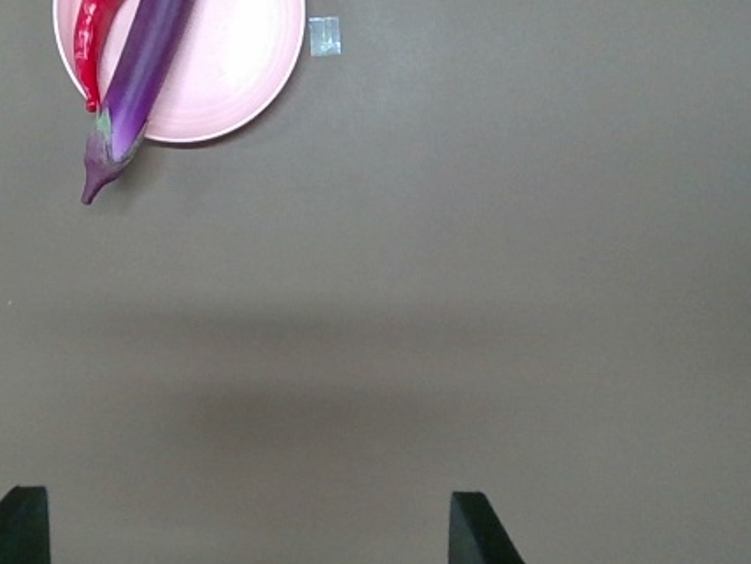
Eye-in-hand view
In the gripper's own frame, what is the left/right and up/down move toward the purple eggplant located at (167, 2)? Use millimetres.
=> left by 86 and up by 214
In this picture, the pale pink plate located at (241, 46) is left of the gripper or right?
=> left
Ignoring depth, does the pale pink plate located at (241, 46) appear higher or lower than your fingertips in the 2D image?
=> higher
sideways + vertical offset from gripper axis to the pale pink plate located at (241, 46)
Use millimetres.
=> left by 34 and up by 189
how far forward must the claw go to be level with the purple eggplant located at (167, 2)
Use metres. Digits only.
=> 0.365
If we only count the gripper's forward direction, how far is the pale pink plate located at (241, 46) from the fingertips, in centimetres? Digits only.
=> 40.2
